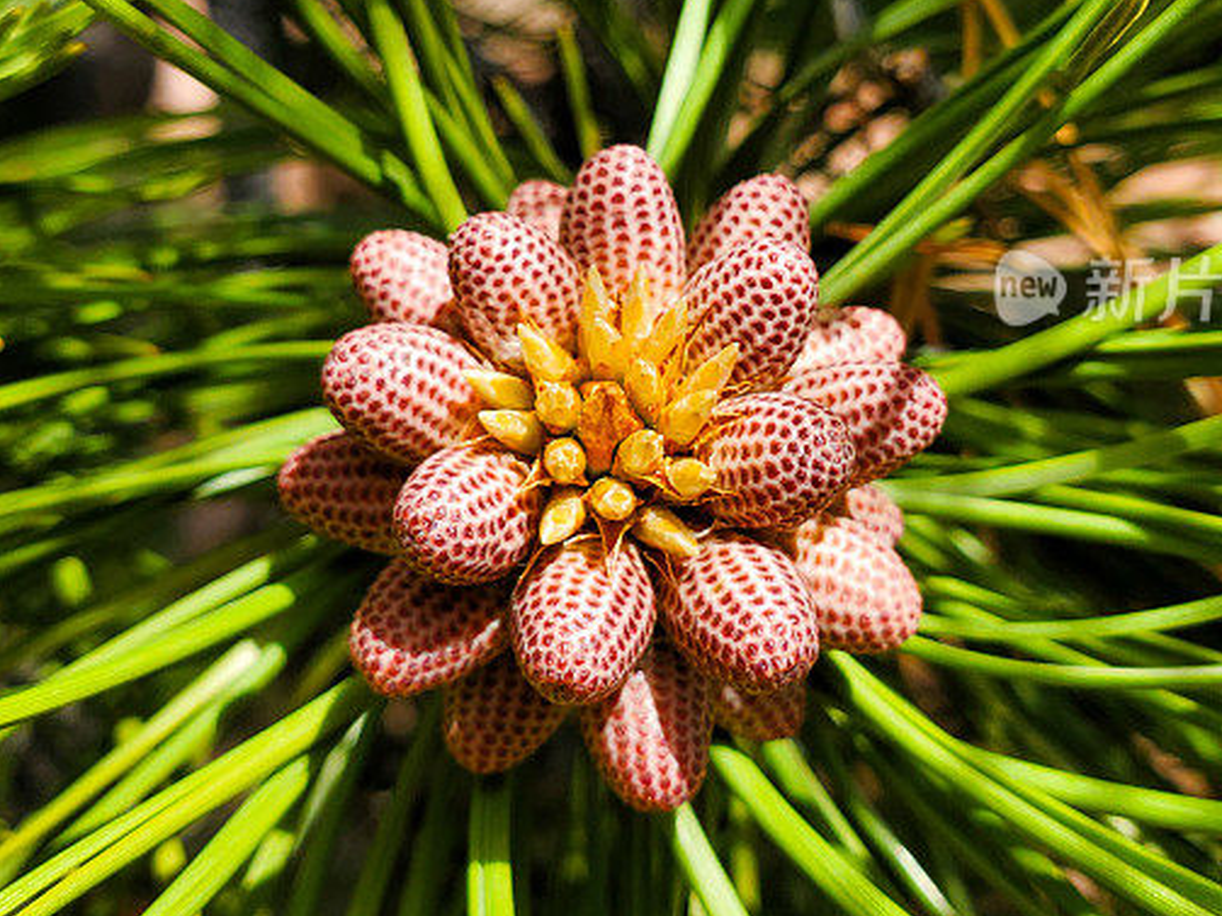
Operator: Measure the width of the yellow stamen cluster near x=613, y=416 from the image. (Unit: centimeters) Tell me briefly.
Robot: 1.5 cm or so.
Operator: Tell me how far into the scene the yellow stamen cluster near x=613, y=416 sits, measured from the camera. (Unit: centimeters) Tell me briefly.
Robot: Estimated at 10.6 cm.
